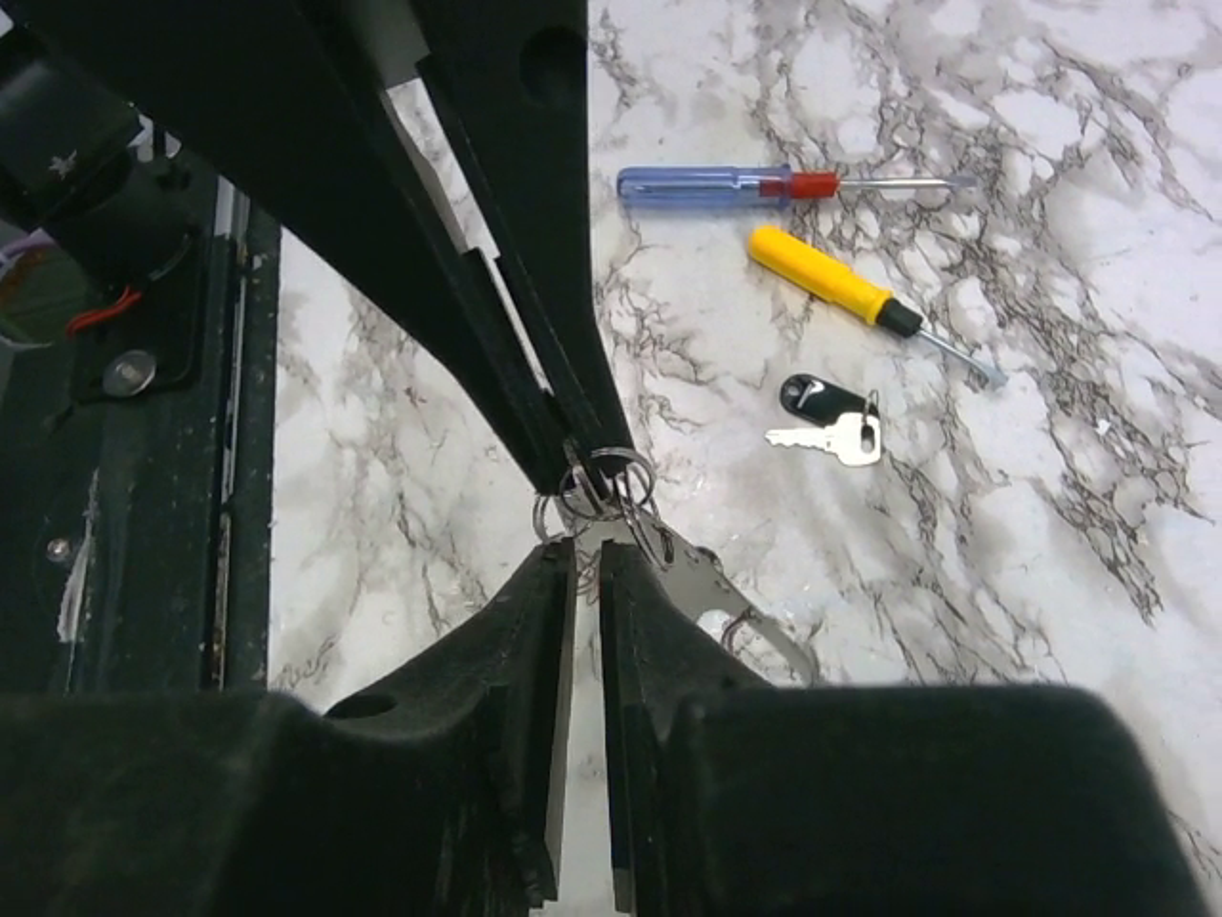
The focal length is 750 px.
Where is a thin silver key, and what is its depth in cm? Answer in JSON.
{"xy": [854, 438], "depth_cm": 35.3}
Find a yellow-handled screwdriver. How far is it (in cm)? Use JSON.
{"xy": [821, 276], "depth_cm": 38.1}
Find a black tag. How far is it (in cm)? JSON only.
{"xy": [812, 400], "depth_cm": 36.2}
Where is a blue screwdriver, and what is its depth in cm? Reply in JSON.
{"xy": [646, 186], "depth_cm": 41.7}
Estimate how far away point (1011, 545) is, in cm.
32.5
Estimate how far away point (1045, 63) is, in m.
0.450
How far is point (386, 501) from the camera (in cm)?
36.7
